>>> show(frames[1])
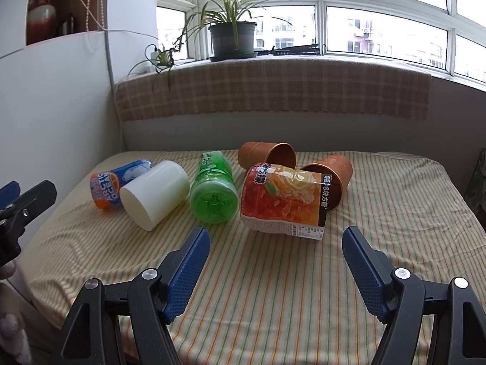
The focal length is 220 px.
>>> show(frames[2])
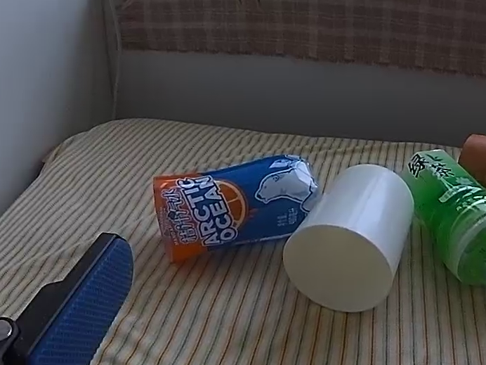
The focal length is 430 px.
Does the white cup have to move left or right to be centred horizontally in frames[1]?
Right.
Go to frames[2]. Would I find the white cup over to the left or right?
Right.
